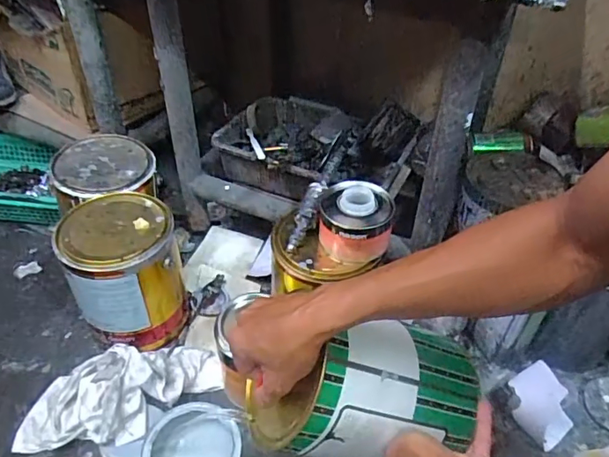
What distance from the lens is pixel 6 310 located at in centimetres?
84.1

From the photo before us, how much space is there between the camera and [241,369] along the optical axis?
1.592 feet

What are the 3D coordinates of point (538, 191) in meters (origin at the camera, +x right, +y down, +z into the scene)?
(0.379, -0.061, 0.812)

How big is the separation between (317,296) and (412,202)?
2.302ft

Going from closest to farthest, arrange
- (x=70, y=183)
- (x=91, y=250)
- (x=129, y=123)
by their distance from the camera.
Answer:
(x=91, y=250)
(x=70, y=183)
(x=129, y=123)

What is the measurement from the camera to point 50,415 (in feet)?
2.26

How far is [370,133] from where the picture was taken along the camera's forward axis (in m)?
0.80

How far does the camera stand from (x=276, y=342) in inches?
17.52

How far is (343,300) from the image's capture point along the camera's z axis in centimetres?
42.7

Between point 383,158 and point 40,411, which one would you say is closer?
point 40,411

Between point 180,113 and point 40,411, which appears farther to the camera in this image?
point 180,113

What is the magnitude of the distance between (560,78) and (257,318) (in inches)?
31.40

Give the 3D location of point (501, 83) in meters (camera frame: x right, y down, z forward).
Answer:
(0.375, -0.275, 0.948)

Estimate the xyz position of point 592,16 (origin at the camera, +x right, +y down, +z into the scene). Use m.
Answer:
(0.488, -0.359, 0.841)

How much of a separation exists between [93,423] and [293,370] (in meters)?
0.36

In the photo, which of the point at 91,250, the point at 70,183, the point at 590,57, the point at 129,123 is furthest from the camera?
the point at 129,123

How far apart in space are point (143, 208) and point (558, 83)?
0.79 m

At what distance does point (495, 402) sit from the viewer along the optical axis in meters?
0.73

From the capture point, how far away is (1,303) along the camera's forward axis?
0.86 meters

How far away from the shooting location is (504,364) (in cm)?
78.7

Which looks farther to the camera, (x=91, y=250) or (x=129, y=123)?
(x=129, y=123)

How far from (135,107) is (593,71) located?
842 mm

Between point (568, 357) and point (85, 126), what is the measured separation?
3.074 ft
